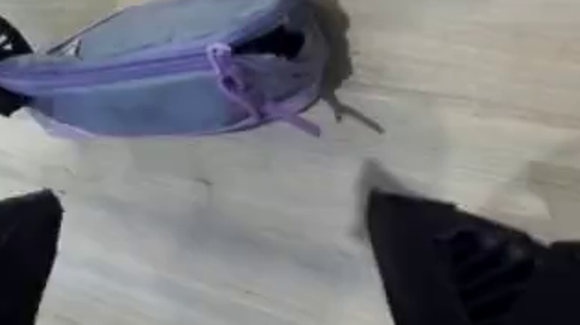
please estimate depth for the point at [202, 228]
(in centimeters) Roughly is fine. Roughly 44 centimetres from the viewpoint.
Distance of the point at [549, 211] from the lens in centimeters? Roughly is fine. Roughly 36 centimetres from the viewpoint.
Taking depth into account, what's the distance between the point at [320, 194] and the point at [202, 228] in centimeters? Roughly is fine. Somewhere around 9 centimetres.
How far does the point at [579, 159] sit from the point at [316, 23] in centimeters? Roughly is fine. About 15 centimetres apart.
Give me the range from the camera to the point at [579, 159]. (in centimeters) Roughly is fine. About 36 centimetres from the camera.
